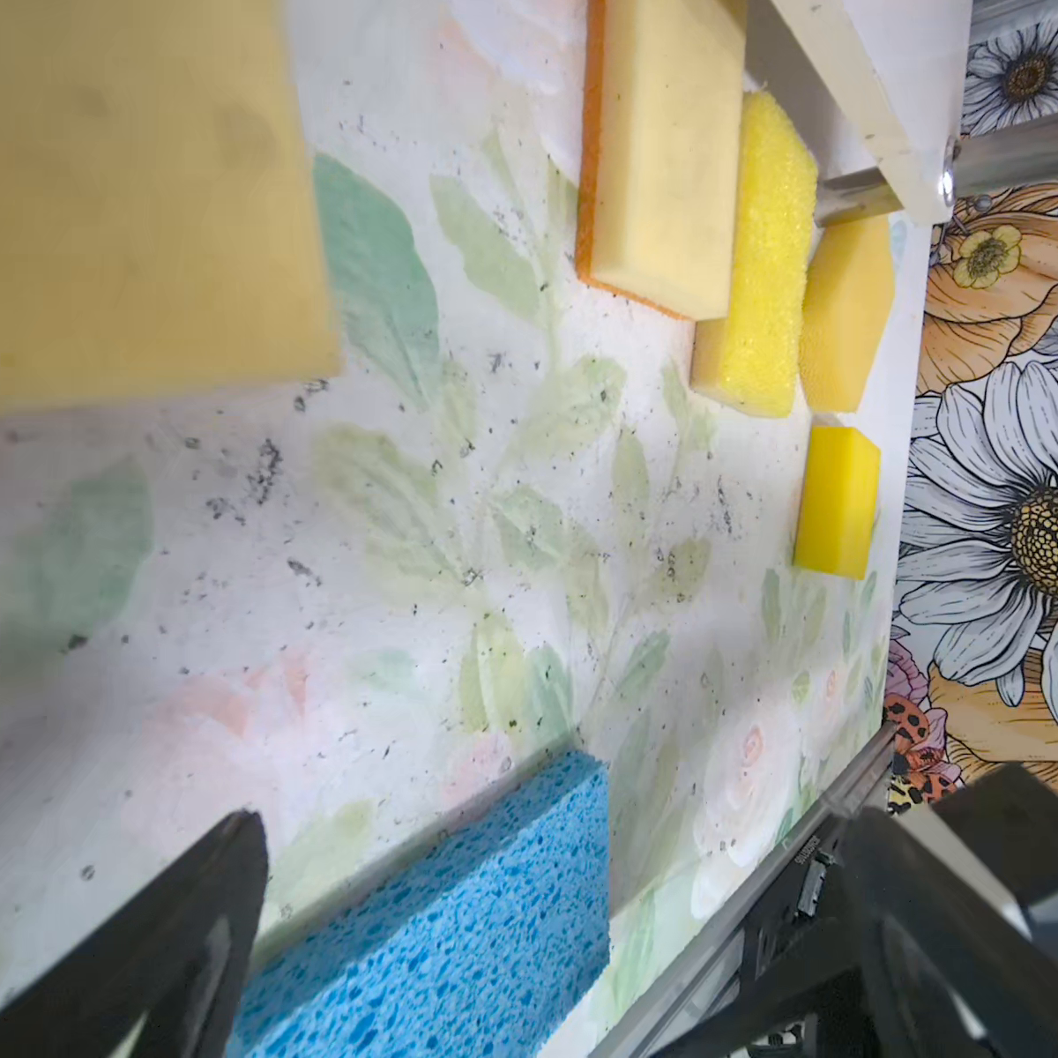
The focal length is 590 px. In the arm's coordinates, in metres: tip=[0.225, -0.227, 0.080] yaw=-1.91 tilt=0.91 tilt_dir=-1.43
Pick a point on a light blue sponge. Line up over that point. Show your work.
Light blue sponge: pixel (470, 949)
Going straight down, the gripper lands at: (323, 720)
Offset right in the image: about 0.033 m
Offset up in the image: about -0.069 m
Image right, in the arm's axes = (cos(yaw), sin(yaw)) = (cos(-1.91), sin(-1.91)) = (-0.333, -0.943)
Image up, in the arm's axes = (-sin(yaw), cos(yaw)) = (0.943, -0.333)
Move = offset right * image right + offset up * image up = 0.033 * (-0.333, -0.943) + (-0.069) * (0.943, -0.333) = (-0.076, -0.008) m
Goal = tip + move = (0.225, -0.227) + (-0.076, -0.008) = (0.149, -0.235) m
Length of the move = sqrt((-0.076)^2 + (-0.008)^2) = 0.076 m
Lined up before moving (within 0.02 m)? 0.076 >= 0.02, so no
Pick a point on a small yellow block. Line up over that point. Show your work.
Small yellow block: pixel (840, 475)
Going straight down, the gripper lands at: (323, 720)
Offset right in the image: about 0.322 m
Offset up in the image: about 0.045 m
Image right, in the arm's axes = (cos(yaw), sin(yaw)) = (cos(-1.91), sin(-1.91)) = (-0.333, -0.943)
Image up, in the arm's axes = (-sin(yaw), cos(yaw)) = (0.943, -0.333)
Move = offset right * image right + offset up * image up = 0.322 * (-0.333, -0.943) + 0.045 * (0.943, -0.333) = (-0.065, -0.319) m
Goal = tip + move = (0.225, -0.227) + (-0.065, -0.319) = (0.160, -0.546) m
Length of the move = sqrt((-0.065)^2 + (-0.319)^2) = 0.326 m
Lined up before moving (within 0.02 m)? 0.326 >= 0.02, so no
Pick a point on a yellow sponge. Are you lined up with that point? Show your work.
Yellow sponge: pixel (747, 346)
Going straight down, the gripper lands at: (323, 720)
Offset right in the image: about 0.181 m
Offset up in the image: about 0.100 m
Image right, in the arm's axes = (cos(yaw), sin(yaw)) = (cos(-1.91), sin(-1.91)) = (-0.333, -0.943)
Image up, in the arm's axes = (-sin(yaw), cos(yaw)) = (0.943, -0.333)
Move = offset right * image right + offset up * image up = 0.181 * (-0.333, -0.943) + 0.100 * (0.943, -0.333) = (0.034, -0.204) m
Goal = tip + move = (0.225, -0.227) + (0.034, -0.204) = (0.259, -0.431) m
Length of the move = sqrt(0.034^2 + (-0.204)^2) = 0.207 m
Lined up (within 0.02 m)? 0.207 >= 0.02, so no
